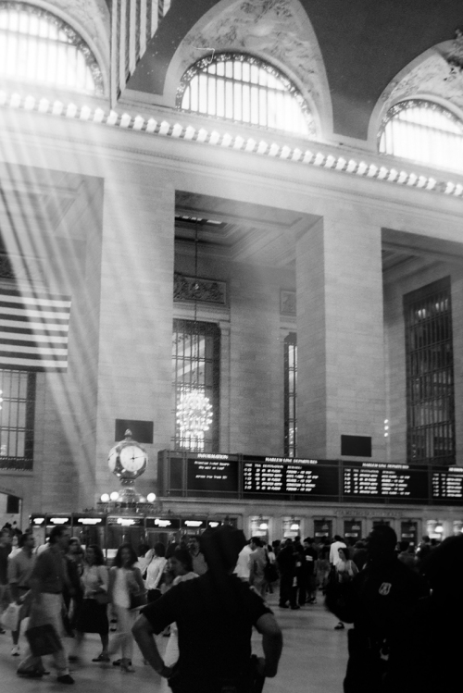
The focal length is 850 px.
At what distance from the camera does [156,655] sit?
3360 mm

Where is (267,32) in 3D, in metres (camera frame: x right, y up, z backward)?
(0.99, 8.93, -24.91)

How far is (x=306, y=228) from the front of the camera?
84.6 ft

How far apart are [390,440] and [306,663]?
2426 cm

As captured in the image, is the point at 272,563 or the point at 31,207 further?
the point at 31,207

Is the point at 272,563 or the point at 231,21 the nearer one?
the point at 272,563

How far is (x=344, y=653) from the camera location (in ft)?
32.3

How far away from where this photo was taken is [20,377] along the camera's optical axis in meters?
31.1

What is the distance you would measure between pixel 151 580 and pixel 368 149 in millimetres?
18755

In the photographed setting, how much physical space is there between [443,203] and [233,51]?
7.88 meters

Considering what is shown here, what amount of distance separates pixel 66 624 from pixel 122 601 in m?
2.02

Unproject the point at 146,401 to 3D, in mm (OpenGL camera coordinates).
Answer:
(-2177, -1406, -21591)

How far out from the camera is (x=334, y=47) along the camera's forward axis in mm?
24978

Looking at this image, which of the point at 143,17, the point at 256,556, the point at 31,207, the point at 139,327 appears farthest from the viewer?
the point at 31,207

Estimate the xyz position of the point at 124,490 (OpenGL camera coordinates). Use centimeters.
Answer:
(-251, -340, -1962)

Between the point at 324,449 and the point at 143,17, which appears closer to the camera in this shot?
the point at 143,17

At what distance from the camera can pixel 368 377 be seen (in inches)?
954

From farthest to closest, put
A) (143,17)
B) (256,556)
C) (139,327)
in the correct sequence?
(139,327)
(256,556)
(143,17)

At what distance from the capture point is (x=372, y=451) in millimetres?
23677

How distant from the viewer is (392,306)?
3354 centimetres

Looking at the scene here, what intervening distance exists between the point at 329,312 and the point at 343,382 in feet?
6.72

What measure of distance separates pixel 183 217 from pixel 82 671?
21056mm

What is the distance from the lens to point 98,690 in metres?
7.23
